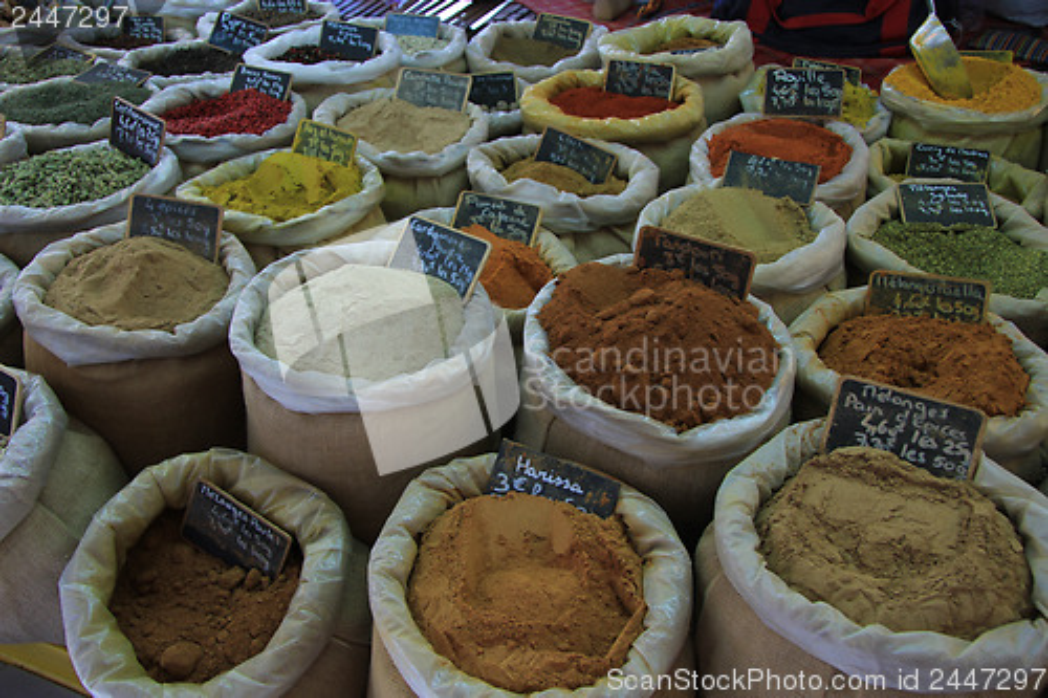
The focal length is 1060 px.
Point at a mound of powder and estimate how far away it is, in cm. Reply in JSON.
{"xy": [896, 546], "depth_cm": 98.1}
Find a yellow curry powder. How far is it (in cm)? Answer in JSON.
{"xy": [288, 187], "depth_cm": 156.6}
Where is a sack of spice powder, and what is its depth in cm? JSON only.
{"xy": [361, 405], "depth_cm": 110.3}
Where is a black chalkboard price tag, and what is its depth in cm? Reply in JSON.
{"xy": [906, 426], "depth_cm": 107.0}
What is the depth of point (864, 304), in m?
1.365
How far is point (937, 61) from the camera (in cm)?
185.4
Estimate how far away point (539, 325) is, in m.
1.232
